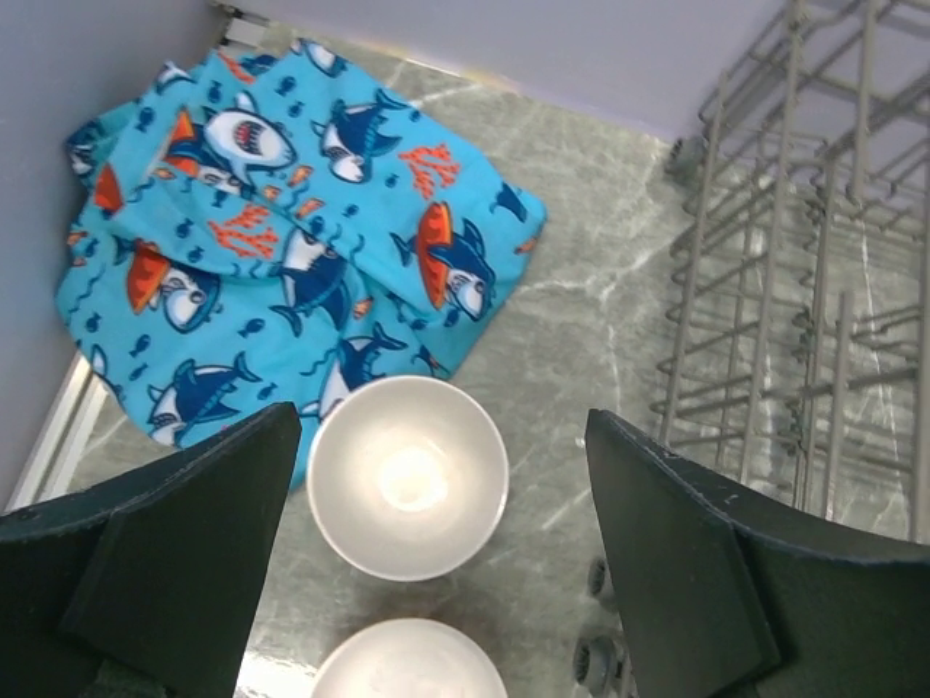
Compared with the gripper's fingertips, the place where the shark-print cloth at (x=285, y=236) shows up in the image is higher.
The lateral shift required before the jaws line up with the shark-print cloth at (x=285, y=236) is 12 cm to the left.
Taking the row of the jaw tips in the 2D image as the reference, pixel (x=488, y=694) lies below it.
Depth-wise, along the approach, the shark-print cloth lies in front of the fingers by 22 cm.
